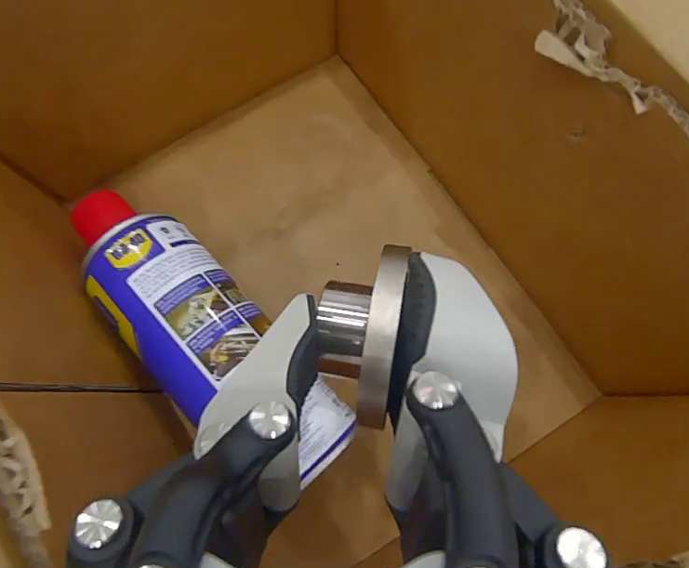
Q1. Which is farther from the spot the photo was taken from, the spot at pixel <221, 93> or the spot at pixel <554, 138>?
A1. spot at pixel <221, 93>

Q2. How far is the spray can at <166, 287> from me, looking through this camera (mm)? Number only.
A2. 211

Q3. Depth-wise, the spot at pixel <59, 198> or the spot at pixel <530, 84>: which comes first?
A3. spot at pixel <530, 84>

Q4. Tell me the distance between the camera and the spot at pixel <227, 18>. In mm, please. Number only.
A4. 248

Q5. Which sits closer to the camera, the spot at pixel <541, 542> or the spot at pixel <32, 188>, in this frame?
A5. spot at pixel <541, 542>

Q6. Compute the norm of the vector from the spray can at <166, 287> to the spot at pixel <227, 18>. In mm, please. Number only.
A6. 158

